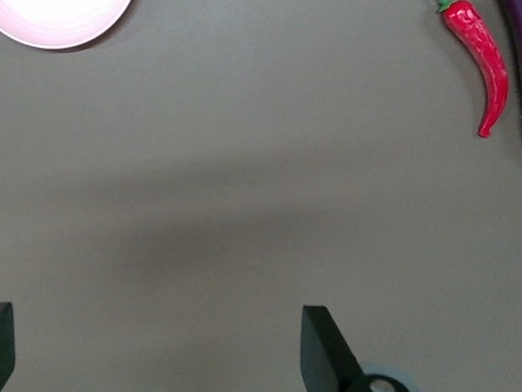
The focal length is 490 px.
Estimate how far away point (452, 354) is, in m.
0.61
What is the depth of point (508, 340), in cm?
60.2
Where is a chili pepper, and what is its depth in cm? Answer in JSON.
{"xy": [460, 17], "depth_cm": 52.9}
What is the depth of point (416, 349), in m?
0.61
